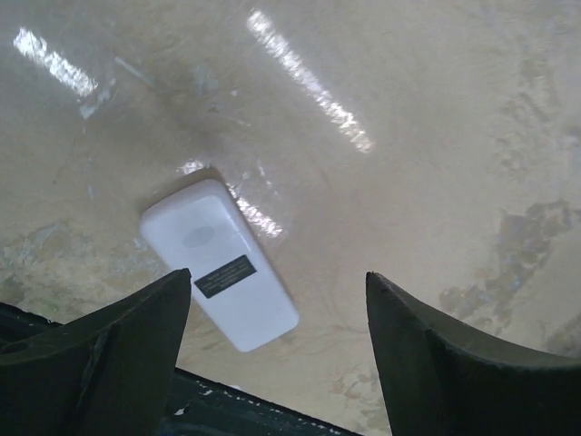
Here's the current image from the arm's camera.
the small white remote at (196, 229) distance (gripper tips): 78 mm
